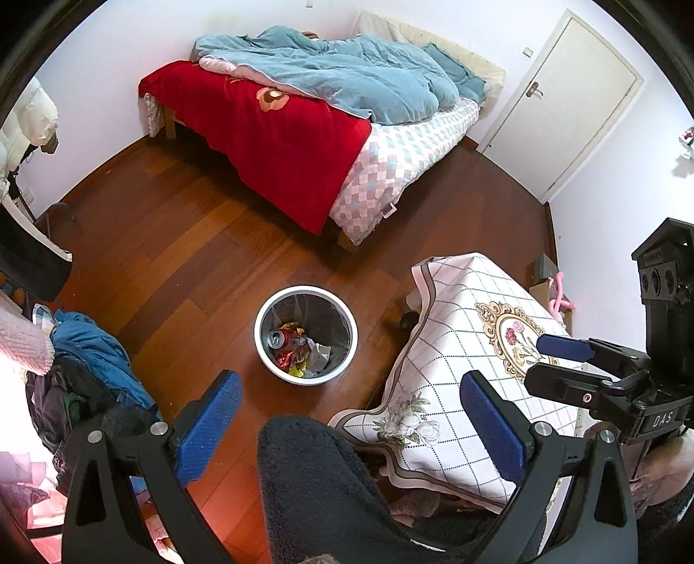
1. how far away is the white floral checked cloth at (477,347) from the camera in this shot
Answer in cm.
52.9 cm
2. So how far away from us is the spot at pixel (151,408) in this picture? Answer in cm.
53.4 cm
3. Check whether the distance from the camera to the white-rimmed trash bin at (345,321) is below 100 cm. Reply YES or NO.
YES
4. Between the red can at (284,337) and the dark-trousered knee at (321,477), which is nearer the lens?
the dark-trousered knee
5. Would the spot at pixel (283,220) be farther from the viewpoint than the spot at pixel (254,393)? Reply YES or NO.
YES
6. From the camera's point of view, is the spot at pixel (425,394) more than 100 cm away? Reply YES or NO.
NO
7. What depth does the camera see the spot at pixel (527,275) at? Answer in cm.
144.6 cm
8. What is the depth value of the spot at pixel (491,214)? Answer in cm.
163.4 cm
